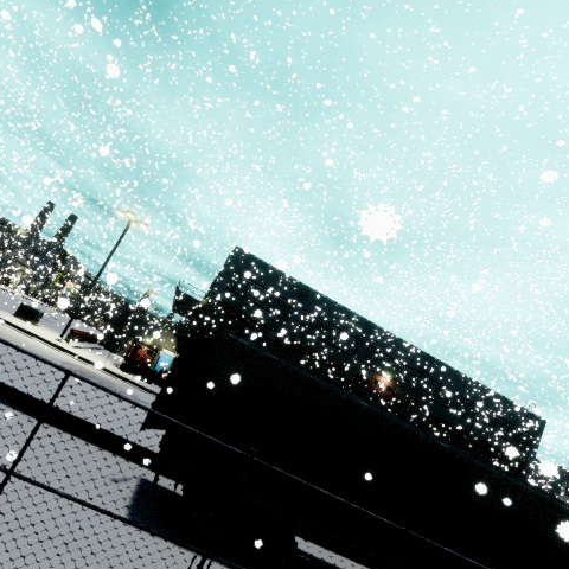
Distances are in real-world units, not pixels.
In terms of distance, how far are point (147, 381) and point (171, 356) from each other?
47.0ft

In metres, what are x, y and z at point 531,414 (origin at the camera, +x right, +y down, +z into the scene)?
(28.36, 15.35, 45.42)

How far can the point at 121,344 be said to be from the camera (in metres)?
40.5

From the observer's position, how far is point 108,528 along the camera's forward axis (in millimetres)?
5864

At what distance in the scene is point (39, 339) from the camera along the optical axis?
70.8ft

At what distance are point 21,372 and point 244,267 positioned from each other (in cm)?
2774

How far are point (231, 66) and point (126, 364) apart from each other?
23.5m

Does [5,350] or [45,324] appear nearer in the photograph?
[5,350]

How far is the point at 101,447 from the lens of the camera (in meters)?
9.54

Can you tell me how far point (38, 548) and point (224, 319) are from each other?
31935 millimetres

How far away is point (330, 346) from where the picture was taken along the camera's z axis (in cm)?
3939

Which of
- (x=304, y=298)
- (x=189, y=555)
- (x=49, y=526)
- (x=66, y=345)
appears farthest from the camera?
(x=304, y=298)

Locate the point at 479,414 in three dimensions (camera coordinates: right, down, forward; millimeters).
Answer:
(21439, 14709, 43085)

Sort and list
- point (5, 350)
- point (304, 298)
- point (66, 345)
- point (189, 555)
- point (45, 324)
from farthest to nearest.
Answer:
point (304, 298) → point (45, 324) → point (66, 345) → point (5, 350) → point (189, 555)

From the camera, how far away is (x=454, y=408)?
42677mm

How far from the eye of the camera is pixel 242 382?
7.41m

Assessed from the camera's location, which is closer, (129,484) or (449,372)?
(129,484)

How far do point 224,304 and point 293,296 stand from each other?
717 centimetres

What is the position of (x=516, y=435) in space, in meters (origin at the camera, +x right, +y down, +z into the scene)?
(26.21, 17.55, 44.44)

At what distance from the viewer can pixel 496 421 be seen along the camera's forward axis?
44.0 m

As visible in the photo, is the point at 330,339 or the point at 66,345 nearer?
the point at 66,345

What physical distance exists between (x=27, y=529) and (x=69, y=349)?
20608mm

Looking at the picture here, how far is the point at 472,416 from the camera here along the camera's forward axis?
43.2 meters
